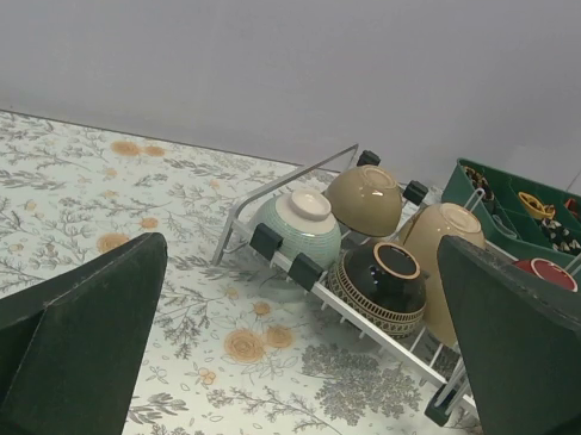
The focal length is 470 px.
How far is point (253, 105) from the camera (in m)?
0.758
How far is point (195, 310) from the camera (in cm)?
47.8
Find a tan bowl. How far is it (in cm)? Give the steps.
Pixel: (364, 196)
Opposite edges: (336, 178), (399, 220)
Size in the image = √((399 - 336)² + (220 - 178)²) = 76 px
Real size ≈ 10.1 cm
Depth = focal length × real size / size in the image = 470 × 10.1 / 76 = 62.5 cm
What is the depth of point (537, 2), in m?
0.757
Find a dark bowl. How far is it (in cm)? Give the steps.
Pixel: (377, 277)
Opposite edges: (346, 252), (423, 313)
Size in the image = √((423 - 346)² + (313 - 252)²) = 98 px
Real size ≈ 9.9 cm
Depth = focal length × real size / size in the image = 470 × 9.9 / 98 = 47.5 cm
